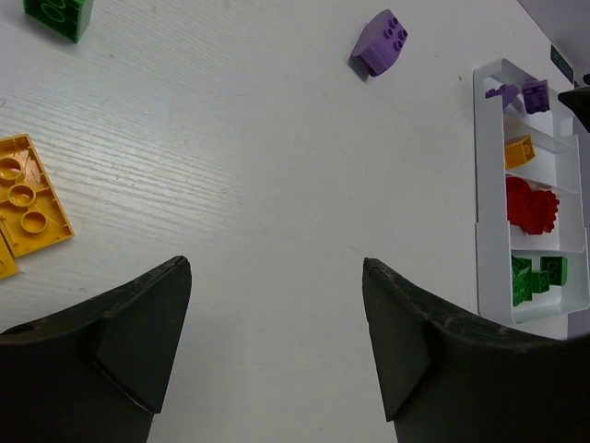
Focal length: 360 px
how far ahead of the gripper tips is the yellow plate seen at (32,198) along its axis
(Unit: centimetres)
5.9 cm more.
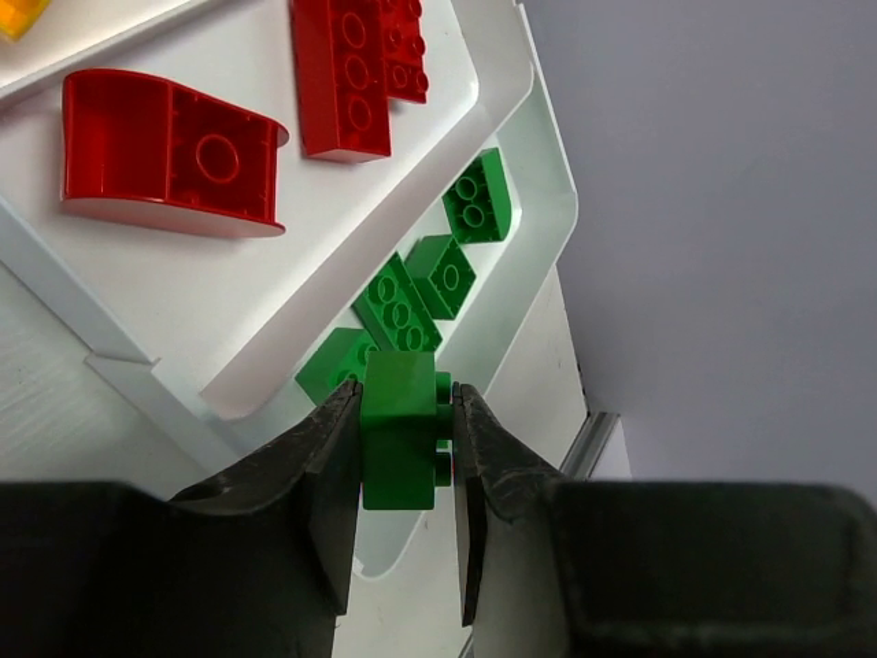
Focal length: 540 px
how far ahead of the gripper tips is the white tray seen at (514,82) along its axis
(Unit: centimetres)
22.7 cm more.
